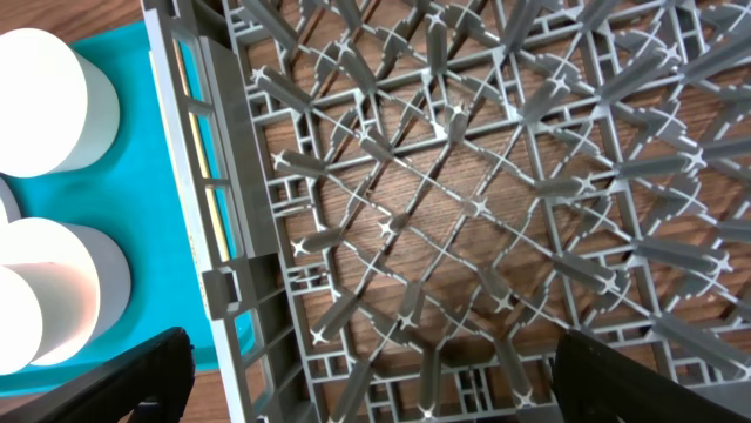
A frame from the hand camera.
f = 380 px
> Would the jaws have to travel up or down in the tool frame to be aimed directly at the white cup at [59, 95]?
In gripper coordinates, the vertical direction toward the white cup at [59, 95] is up.
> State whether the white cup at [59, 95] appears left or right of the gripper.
Aligning the TCP with the white cup at [59, 95] requires a shift to the left.
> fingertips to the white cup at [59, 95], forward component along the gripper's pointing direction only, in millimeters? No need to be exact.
The white cup at [59, 95] lies ahead of the gripper tips, along the gripper axis, by 239 millimeters.
